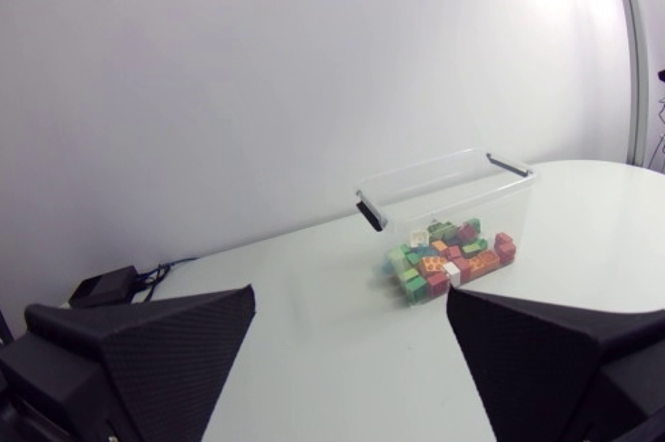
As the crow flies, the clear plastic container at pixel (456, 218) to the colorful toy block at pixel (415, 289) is 14 centimetres.
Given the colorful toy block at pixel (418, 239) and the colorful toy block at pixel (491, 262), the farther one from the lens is the colorful toy block at pixel (491, 262).
